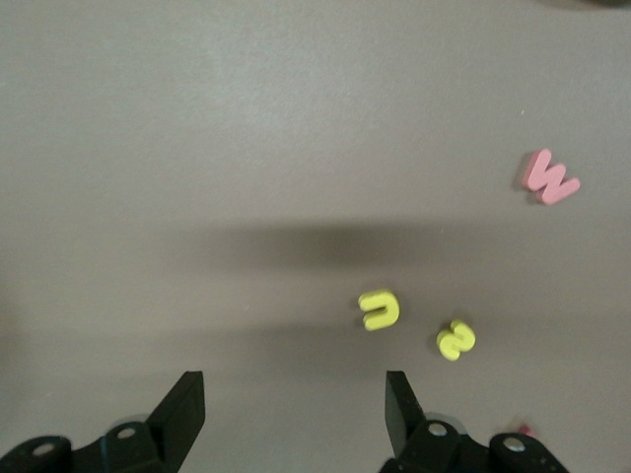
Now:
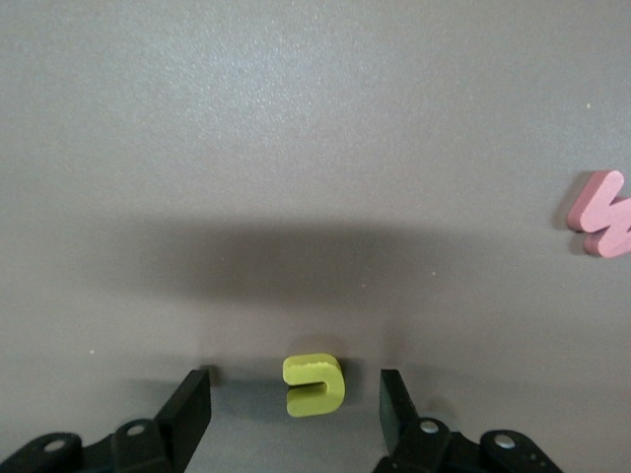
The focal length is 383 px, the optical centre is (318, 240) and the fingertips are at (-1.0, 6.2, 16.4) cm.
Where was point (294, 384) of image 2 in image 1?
[367, 310]
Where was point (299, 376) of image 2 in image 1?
[370, 305]
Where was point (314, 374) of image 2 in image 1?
[379, 302]
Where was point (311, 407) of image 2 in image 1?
[379, 323]
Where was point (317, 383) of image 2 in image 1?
[381, 307]
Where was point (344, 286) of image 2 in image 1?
[389, 246]
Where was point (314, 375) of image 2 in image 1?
[379, 303]
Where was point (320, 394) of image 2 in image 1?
[384, 314]
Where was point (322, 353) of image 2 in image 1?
[383, 288]
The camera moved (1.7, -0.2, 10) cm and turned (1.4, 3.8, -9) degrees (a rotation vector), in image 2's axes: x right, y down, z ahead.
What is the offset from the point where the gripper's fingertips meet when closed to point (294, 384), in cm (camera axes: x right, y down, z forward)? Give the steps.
Same point in image 1: (367, 310)
Lens distortion: small
Corrected for the turn = (367, 310) rotated by (-1.4, -3.8, 9) degrees = (329, 324)
Shift in y = 324 - 384 = -60 px
Pixels from centre = 324 - 240 = 84 px
Depth = (focal length * move down - pixels from centre * move ahead) / shift = (383 * (-0.2) - 84 * 10) / (-60) = (-76.6 - 840) / (-60) = -916.6 / (-60) = 15.3 cm
Right of the camera = (x - centre x) * depth / focal length = (294 - 318) * 15.3 / 383 = -1.0 cm
Down from the camera = (y - centre y) * depth / focal length = (384 - 240) * 15.3 / 383 = 5.8 cm
From the fingertips = (right, down, depth) - fingertips = (-1.0, 5.8, 15.3) - (-1.0, 6.2, 16.4) = (0.0, -0.4, -1.1) cm
Between the fingers? yes
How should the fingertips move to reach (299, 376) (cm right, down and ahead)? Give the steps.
Same point in image 1: (370, 305)
Lens distortion: small
Corrected for the turn = (370, 305) rotated by (-1.4, -3.8, 9) degrees = (333, 320)
Shift in y = 320 - 376 = -56 px
Pixels from centre = 320 - 240 = 80 px
Depth = (focal length * move down - pixels from centre * move ahead) / shift = (383 * (-0.2) - 80 * 10) / (-56) = (-76.6 - 800) / (-56) = -876.6 / (-56) = 15.7 cm
Right of the camera = (x - centre x) * depth / focal length = (299 - 318) * 15.7 / 383 = -0.8 cm
Down from the camera = (y - centre y) * depth / focal length = (376 - 240) * 15.7 / 383 = 5.6 cm
From the fingertips = (right, down, depth) - fingertips = (-0.8, 5.6, 15.7) - (-1.0, 6.2, 16.4) = (0.2, -0.6, -0.7) cm
Between the fingers? yes
